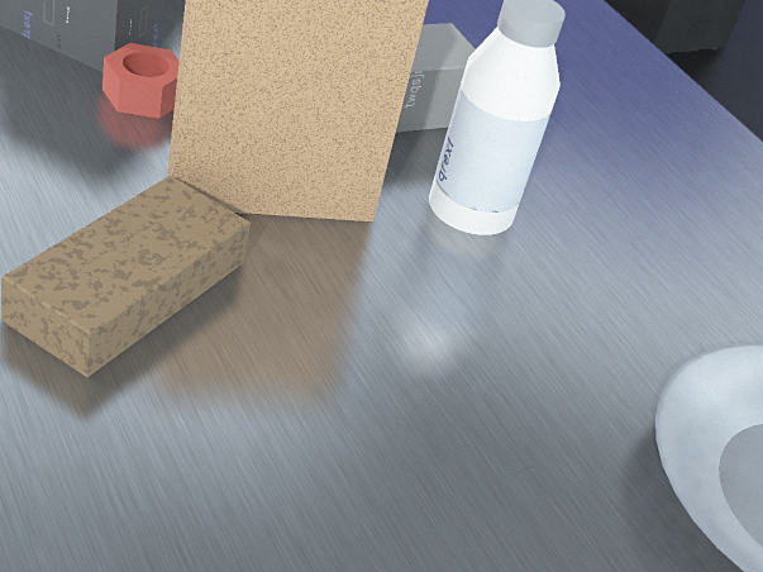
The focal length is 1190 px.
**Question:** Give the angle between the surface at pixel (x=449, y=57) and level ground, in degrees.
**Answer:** 0

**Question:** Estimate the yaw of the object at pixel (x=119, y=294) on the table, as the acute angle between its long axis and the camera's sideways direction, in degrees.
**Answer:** 57

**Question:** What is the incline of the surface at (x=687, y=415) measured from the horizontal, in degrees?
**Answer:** 30

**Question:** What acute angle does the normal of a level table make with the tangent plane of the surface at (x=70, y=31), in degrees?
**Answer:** 0

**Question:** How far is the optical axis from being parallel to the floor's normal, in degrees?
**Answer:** 50

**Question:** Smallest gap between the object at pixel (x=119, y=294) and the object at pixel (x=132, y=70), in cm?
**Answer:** 8

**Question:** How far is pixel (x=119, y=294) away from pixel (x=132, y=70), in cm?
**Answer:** 20

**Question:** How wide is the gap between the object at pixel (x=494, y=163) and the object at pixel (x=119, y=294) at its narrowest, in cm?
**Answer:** 12

